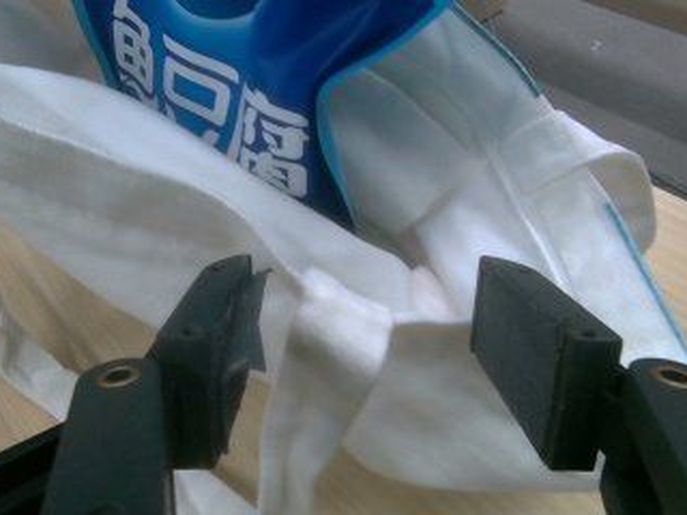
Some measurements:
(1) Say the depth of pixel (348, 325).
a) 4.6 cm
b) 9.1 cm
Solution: b)
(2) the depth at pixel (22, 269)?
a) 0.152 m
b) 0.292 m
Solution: b)
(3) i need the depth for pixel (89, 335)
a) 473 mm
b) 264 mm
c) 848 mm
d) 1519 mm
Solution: b)
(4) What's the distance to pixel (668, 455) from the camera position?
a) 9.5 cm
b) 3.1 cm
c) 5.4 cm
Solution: c)
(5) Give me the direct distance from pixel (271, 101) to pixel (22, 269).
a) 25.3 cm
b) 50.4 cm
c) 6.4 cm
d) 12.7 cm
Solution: a)
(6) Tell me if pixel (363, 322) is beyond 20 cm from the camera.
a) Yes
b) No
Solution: b)
